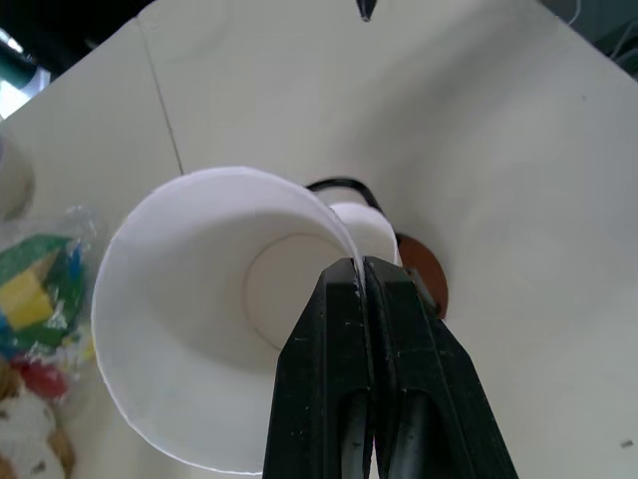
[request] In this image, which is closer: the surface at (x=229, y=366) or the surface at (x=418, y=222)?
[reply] That's the surface at (x=229, y=366).
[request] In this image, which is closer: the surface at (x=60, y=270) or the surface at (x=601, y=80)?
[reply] That's the surface at (x=601, y=80).
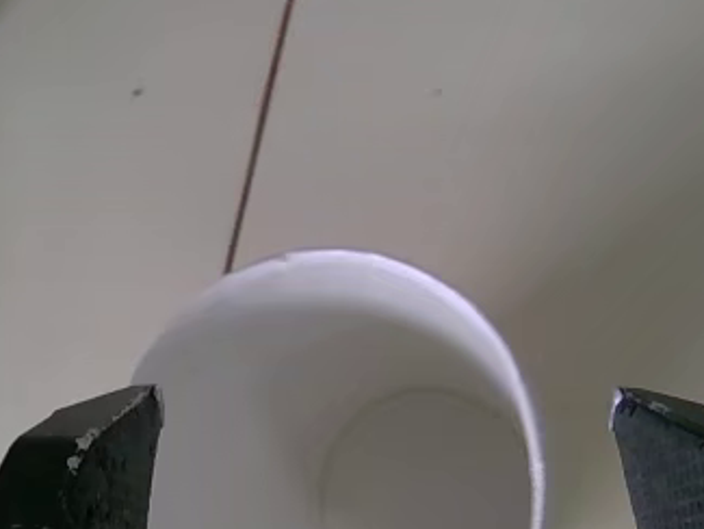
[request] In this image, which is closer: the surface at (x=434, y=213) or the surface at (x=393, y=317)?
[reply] That's the surface at (x=393, y=317).
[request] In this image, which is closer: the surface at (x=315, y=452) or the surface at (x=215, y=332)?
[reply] That's the surface at (x=215, y=332).
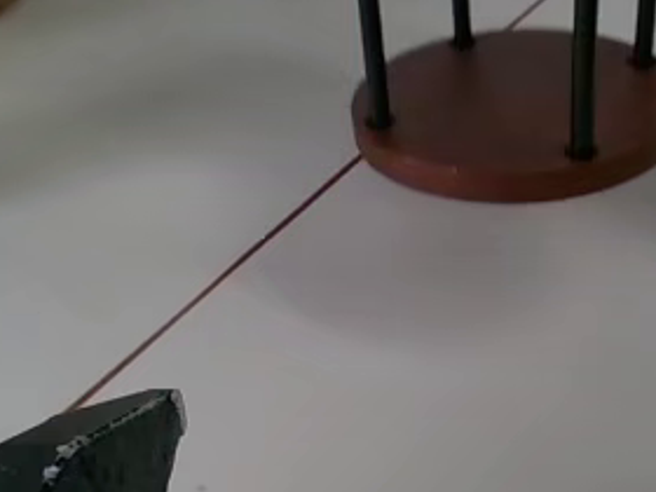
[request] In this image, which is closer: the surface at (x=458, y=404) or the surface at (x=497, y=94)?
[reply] That's the surface at (x=458, y=404).
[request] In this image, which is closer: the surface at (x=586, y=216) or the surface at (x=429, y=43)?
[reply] That's the surface at (x=586, y=216).
